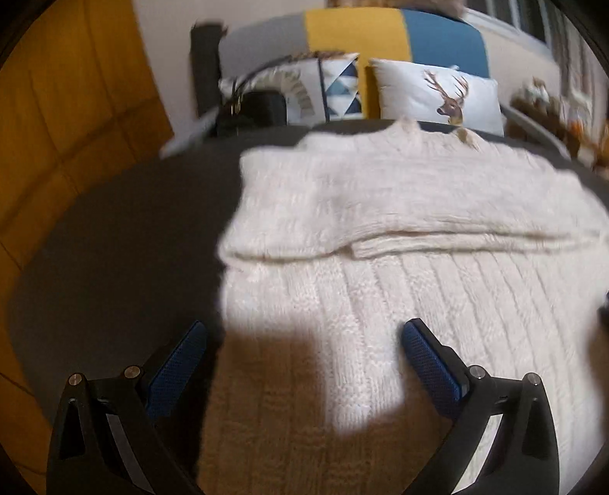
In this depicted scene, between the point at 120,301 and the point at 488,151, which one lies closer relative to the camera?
the point at 120,301

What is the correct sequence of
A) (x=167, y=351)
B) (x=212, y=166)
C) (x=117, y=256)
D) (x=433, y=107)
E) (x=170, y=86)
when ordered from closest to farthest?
(x=167, y=351), (x=117, y=256), (x=212, y=166), (x=433, y=107), (x=170, y=86)

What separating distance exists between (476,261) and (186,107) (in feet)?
4.69

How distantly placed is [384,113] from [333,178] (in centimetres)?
67.1

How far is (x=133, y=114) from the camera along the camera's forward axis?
2.676 ft

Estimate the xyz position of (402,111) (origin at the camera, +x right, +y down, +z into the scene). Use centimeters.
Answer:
(31.8, -44.0, 63.1)

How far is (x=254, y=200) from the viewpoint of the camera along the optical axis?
0.599ft

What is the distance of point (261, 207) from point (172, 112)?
1375 millimetres

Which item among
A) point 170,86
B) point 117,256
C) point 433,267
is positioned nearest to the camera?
point 433,267

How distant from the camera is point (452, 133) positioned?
265 mm

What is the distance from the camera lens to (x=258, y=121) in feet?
2.05

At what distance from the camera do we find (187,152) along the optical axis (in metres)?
0.40

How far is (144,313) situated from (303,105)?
740mm

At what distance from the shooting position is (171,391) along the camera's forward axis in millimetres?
64

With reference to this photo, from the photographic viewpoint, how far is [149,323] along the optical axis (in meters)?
0.14

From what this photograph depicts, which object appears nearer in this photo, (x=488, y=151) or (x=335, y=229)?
(x=335, y=229)

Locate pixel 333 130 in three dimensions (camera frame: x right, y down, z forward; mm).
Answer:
(45, -184, 339)

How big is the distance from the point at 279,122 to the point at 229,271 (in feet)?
1.99

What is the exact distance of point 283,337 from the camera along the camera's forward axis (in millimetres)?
117

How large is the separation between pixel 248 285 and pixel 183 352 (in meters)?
0.07

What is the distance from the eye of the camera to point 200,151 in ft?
1.26

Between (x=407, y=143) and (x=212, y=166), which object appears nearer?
(x=407, y=143)

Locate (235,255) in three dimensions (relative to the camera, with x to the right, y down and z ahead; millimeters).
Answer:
(-45, 5, 151)
